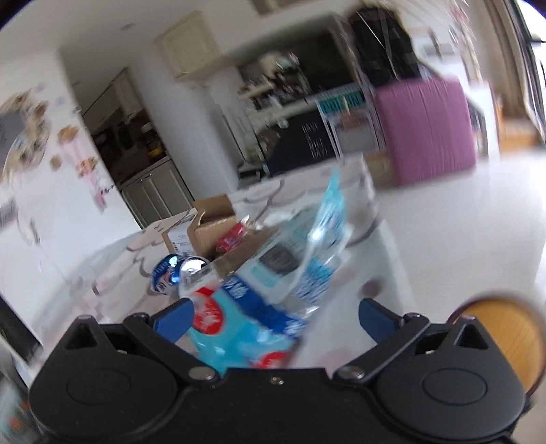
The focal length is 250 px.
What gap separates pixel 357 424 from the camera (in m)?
0.04

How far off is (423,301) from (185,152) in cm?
220.3

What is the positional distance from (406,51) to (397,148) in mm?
775

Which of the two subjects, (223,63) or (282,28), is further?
(223,63)

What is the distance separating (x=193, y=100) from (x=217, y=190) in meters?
0.90

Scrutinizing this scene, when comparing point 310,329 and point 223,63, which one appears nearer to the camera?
point 310,329

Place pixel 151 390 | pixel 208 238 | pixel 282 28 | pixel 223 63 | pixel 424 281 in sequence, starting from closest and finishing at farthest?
pixel 151 390 < pixel 208 238 < pixel 424 281 < pixel 282 28 < pixel 223 63

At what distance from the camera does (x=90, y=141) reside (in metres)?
1.06

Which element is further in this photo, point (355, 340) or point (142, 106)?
point (142, 106)

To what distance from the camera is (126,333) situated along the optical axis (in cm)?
7.5

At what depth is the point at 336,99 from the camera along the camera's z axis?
1700mm

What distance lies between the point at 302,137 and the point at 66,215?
179.8 centimetres

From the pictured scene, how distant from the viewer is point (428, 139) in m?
1.51

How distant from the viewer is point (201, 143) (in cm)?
209.4

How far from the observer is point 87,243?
100.0 centimetres

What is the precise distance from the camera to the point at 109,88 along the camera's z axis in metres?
1.91

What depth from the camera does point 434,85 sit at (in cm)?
131.4

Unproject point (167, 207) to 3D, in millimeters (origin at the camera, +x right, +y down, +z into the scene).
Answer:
(-1212, -318, 2575)

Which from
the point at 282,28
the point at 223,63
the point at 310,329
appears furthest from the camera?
the point at 223,63

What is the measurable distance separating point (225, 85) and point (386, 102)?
5.100ft

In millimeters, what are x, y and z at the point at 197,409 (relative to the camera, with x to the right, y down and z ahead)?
(-18, 38, 44)

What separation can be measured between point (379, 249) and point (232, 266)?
16.5 cm

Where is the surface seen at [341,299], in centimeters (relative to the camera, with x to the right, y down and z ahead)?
(6.2, 6.1, 24.0)
